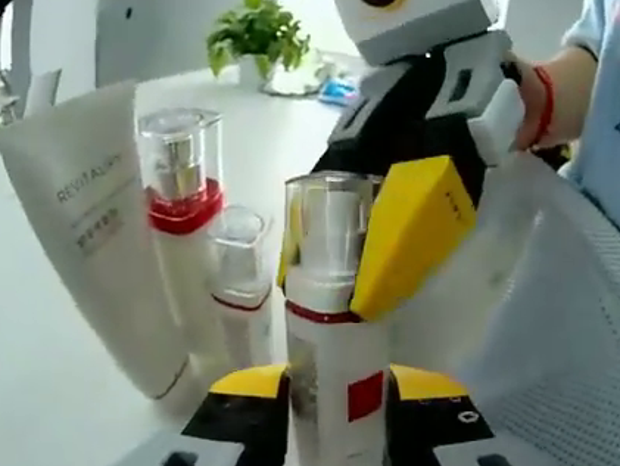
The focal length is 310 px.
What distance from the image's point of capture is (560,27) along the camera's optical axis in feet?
4.571

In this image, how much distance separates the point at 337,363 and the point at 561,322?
15.8cm

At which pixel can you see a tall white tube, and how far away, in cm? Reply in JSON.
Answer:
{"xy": [96, 244], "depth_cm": 9.1}

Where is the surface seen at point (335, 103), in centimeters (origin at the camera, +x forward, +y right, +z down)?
(89.4, 7.1, -39.2)

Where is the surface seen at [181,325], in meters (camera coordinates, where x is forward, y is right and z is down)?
(0.173, -0.078, 0.055)

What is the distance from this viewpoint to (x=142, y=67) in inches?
102.65

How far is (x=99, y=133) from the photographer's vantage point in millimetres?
84

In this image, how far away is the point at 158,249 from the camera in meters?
0.137

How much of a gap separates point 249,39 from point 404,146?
101.7cm

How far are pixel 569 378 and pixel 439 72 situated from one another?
0.185m

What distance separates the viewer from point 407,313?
258mm

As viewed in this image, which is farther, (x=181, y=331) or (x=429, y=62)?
(x=181, y=331)

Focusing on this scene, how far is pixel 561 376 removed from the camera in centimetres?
12.3

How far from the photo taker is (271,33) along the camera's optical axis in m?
0.905

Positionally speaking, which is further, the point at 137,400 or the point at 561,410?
the point at 137,400

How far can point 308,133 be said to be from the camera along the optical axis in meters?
0.641

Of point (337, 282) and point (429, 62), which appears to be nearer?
point (337, 282)

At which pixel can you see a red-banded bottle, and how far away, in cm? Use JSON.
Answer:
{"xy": [181, 192], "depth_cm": 13.2}

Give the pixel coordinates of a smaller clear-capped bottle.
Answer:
(240,273)
